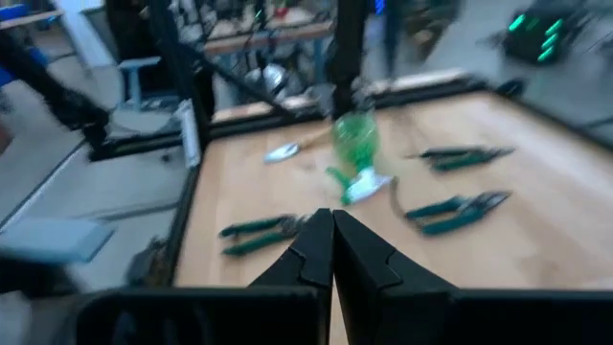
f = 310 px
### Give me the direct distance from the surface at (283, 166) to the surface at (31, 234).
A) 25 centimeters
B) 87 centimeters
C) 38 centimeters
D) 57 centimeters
D) 57 centimeters

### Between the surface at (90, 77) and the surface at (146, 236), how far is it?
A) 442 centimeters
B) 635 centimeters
A) 442 centimeters

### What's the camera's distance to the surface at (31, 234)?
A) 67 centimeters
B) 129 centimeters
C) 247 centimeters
A) 67 centimeters

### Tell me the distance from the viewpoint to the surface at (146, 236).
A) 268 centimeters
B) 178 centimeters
B) 178 centimeters

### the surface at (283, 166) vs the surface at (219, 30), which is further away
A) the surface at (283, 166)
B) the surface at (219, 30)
B) the surface at (219, 30)

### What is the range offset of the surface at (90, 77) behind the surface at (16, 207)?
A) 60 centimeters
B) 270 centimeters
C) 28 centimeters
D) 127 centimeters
B) 270 centimeters

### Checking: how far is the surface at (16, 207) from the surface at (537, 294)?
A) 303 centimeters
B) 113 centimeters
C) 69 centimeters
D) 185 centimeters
A) 303 centimeters

